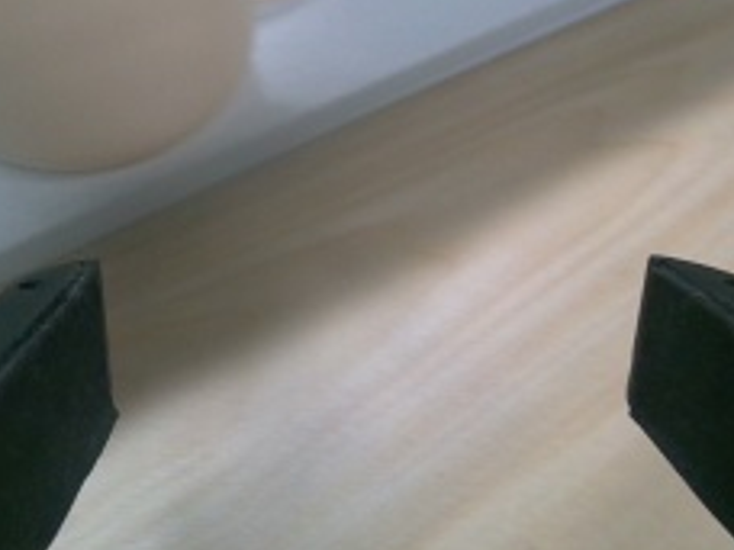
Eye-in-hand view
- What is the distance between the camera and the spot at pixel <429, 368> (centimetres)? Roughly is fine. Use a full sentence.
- The spot at pixel <429, 368> lies at roughly 16 centimetres from the camera.
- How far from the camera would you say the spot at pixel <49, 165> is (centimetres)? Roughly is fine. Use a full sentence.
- Looking through the camera, the spot at pixel <49, 165> is about 16 centimetres away.
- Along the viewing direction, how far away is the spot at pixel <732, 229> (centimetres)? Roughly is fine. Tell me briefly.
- The spot at pixel <732, 229> sits 20 centimetres from the camera.
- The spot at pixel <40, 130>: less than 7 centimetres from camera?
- Nope.
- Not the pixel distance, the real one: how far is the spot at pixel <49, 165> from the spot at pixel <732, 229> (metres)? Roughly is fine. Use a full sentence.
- A string stretched from the spot at pixel <49, 165> to the spot at pixel <732, 229> would measure 0.18 metres.
